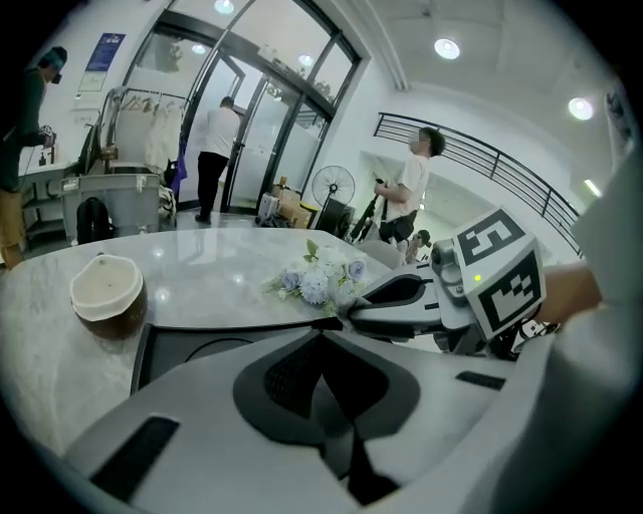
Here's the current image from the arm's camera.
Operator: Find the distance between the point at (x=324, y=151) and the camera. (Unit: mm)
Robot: about 2856mm
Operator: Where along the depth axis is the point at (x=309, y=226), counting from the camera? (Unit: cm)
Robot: about 324.6cm
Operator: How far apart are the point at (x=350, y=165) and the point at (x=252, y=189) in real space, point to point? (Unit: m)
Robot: about 2.428m
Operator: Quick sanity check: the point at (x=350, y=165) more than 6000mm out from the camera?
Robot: no
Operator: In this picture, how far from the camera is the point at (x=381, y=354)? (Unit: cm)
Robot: about 6.7cm
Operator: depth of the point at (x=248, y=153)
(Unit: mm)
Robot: about 2051mm
